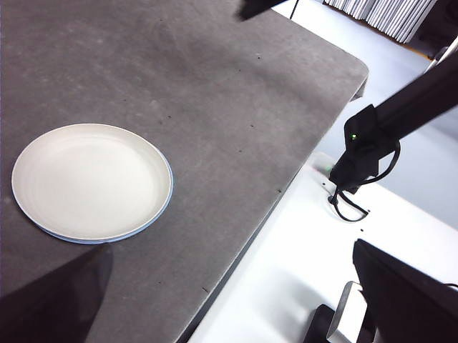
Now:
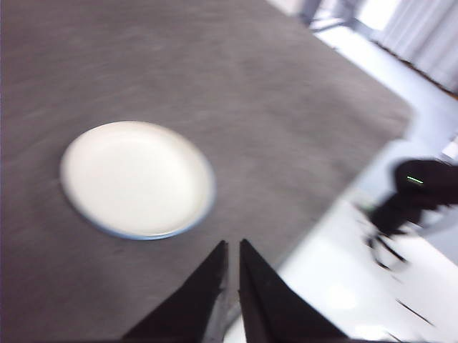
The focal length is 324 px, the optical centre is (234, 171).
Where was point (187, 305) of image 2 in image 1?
on the gripper
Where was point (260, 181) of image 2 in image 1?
[222, 162]
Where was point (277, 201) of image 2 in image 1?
[240, 179]
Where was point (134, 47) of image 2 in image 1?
[73, 44]
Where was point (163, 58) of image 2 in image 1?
[106, 51]
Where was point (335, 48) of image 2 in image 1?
[283, 16]
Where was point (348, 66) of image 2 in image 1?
[299, 32]
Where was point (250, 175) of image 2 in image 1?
[211, 158]
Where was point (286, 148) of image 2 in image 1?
[244, 125]
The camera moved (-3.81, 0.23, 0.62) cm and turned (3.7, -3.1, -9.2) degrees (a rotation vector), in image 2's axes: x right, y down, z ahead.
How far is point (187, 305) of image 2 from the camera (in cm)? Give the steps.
Match in image 1: it moves with the camera, so can't triangulate
Depth by eye: about 7.8 cm
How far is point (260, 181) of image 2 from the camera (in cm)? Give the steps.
Match in image 1: (222, 162)
Lens distortion: small
Corrected for the turn = (222, 162) rotated by (-3.7, 3.1, 9.2) degrees = (239, 182)
Shift in x = 239 - 260 = -21 px
Pixels from centre = 239 - 234 = 5 px
Depth = (focal length * move right - pixels from centre * move ahead) / shift = (324 * (-3.81) - 5 * 0.62) / (-21) = (-1234.44 - 3.1) / (-21) = -1237.54 / (-21) = 58.9 cm
